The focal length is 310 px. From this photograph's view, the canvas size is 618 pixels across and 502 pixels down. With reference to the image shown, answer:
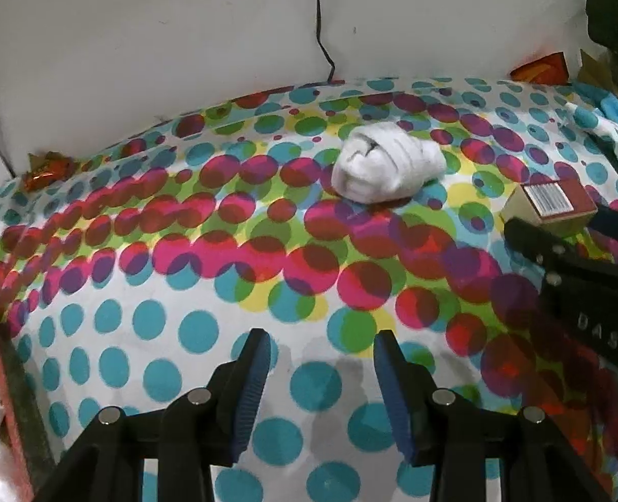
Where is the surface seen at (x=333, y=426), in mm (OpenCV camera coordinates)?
(11, 81, 127)

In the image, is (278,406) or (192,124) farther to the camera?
(192,124)

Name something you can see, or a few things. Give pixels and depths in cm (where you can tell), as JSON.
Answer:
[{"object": "rolled-up white sock", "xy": [390, 173], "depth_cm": 16.1}, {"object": "shiny orange candy wrapper", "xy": [46, 171]}, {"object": "dotted cloth", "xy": [225, 258], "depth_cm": 17.7}]

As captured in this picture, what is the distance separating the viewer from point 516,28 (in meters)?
0.197

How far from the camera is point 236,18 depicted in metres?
0.189

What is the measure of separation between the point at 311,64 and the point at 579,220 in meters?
0.239

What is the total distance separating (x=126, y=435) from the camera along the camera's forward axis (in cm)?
6.1

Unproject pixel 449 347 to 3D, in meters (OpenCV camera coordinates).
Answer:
(0.069, 0.048, 0.138)

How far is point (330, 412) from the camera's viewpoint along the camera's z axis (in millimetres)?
131

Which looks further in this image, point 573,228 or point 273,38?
point 273,38

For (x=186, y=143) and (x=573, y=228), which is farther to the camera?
(x=186, y=143)

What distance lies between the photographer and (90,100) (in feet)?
0.697

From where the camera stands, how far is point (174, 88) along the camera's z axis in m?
0.231

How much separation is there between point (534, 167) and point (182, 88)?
0.300m

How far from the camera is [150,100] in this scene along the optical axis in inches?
9.25

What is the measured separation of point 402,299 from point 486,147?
14.3 cm

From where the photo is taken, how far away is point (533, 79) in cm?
24.2

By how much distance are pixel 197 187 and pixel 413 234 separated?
0.148 metres
